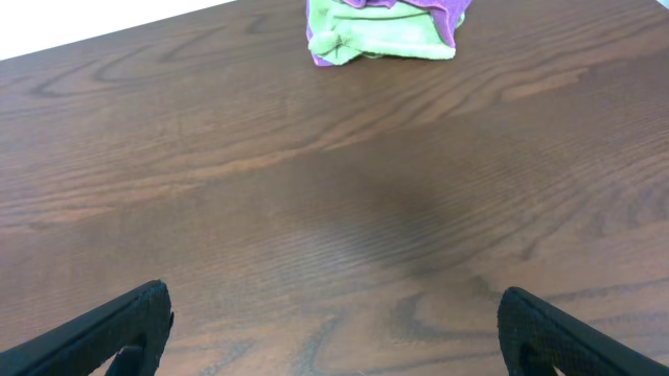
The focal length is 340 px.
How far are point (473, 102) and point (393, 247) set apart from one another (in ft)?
0.68

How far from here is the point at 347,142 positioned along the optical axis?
1.298 ft

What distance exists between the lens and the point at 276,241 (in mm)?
344

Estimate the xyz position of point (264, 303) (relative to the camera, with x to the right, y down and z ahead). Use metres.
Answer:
(-0.062, 0.109, 0.315)

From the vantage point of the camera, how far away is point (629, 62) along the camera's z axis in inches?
16.23

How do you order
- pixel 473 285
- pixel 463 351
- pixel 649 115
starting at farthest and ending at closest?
1. pixel 649 115
2. pixel 473 285
3. pixel 463 351

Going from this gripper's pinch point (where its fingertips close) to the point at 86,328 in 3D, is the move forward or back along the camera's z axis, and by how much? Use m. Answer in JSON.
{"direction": "back", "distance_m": 0.025}

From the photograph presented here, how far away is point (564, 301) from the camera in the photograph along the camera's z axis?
0.29 meters

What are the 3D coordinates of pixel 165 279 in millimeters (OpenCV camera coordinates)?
(-165, 93, 336)

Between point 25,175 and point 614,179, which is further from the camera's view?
point 25,175

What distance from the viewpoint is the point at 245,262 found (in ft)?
1.10

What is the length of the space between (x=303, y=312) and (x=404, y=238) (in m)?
0.12

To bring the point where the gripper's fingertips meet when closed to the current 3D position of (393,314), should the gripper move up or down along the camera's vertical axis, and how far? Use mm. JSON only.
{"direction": "down", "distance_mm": 79}

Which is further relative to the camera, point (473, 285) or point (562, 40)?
point (562, 40)

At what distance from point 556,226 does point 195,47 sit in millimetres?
524

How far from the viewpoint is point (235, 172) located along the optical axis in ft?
1.28

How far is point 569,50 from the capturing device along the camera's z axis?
0.43 meters

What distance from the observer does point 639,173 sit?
1.118 ft

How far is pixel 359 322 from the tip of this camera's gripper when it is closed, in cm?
22.3

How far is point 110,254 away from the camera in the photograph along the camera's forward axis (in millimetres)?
355

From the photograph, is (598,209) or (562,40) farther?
(562,40)

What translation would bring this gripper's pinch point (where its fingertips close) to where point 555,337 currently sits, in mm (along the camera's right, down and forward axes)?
(48, -3, -24)

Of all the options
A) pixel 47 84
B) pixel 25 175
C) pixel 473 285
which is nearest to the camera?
pixel 473 285

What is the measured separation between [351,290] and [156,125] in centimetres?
32.9

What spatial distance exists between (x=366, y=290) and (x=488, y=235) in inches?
5.11

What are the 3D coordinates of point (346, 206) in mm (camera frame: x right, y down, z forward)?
(16, 21, 356)
